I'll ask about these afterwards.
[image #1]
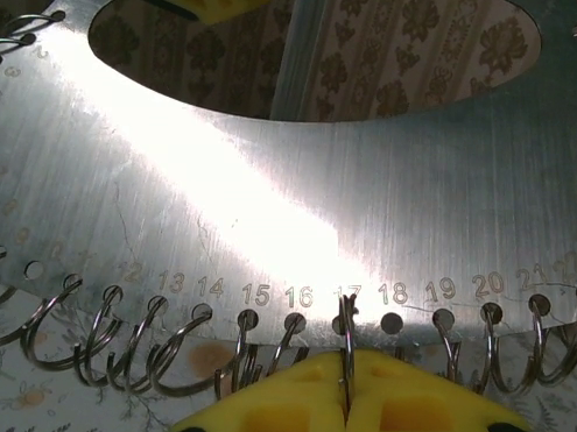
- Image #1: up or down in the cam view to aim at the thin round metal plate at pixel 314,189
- up
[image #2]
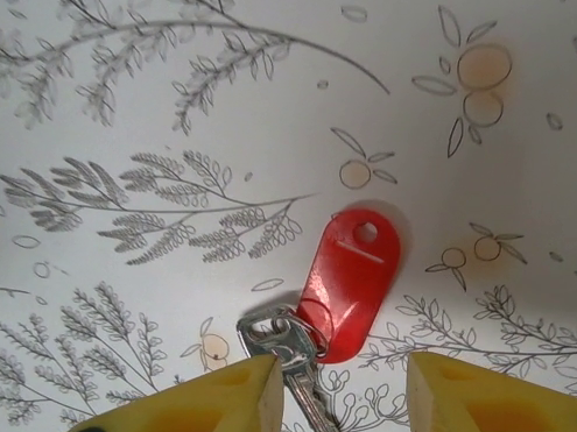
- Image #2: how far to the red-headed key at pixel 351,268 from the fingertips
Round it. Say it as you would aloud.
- four centimetres
